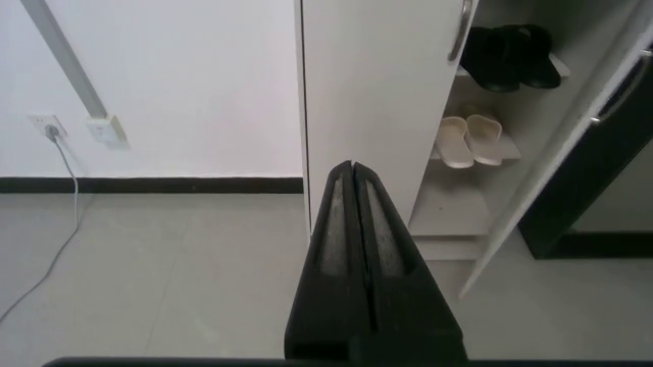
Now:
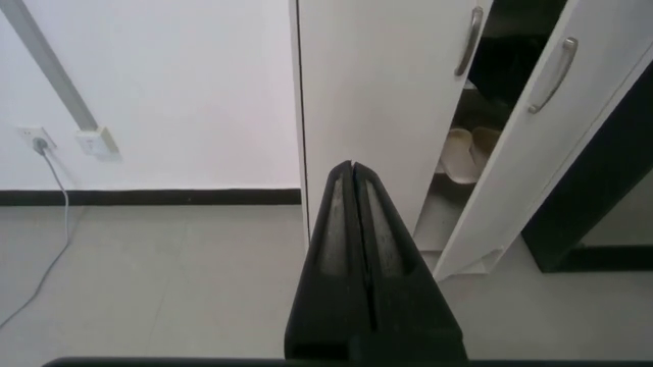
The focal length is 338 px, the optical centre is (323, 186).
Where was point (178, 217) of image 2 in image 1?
[183, 205]
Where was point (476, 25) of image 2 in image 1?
[467, 12]
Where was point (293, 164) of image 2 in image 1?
[296, 154]
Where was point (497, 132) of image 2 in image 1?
[491, 119]
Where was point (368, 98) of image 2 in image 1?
[367, 82]
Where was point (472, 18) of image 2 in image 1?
[463, 5]
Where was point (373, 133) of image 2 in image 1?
[372, 116]
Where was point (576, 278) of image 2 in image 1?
[569, 265]
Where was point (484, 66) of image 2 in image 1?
[476, 54]
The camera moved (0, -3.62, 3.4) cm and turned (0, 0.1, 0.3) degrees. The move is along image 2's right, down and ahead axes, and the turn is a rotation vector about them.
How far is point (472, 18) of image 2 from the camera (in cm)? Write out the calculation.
Same point in image 1: (463, 5)
Lens distortion: small
With the camera's turn undone = (463, 5) rotated by (0, -0.1, -0.3) degrees = (461, 4)
Shift in y = 4 - 18 = -14 px
Pixels from centre = 4 - 186 = -182 px
Depth = (focal length * move down - pixels from centre * move ahead) / shift = (338 * (-3.62) - (-182) * 3.4) / (-14) = (-1223.56 - (-618.8)) / (-14) = -604.76 / (-14) = 43.2 cm
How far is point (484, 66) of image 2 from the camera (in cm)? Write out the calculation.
Same point in image 1: (476, 54)
Lens distortion: small
With the camera's turn undone = (476, 54) rotated by (0, -0.1, -0.3) degrees = (475, 53)
Shift in y = 53 - 66 = -13 px
Pixels from centre = 53 - 186 = -133 px
Depth = (focal length * move down - pixels from centre * move ahead) / shift = (338 * (-3.62) - (-133) * 3.4) / (-13) = (-1223.56 - (-452.2)) / (-13) = -771.36 / (-13) = 59.3 cm
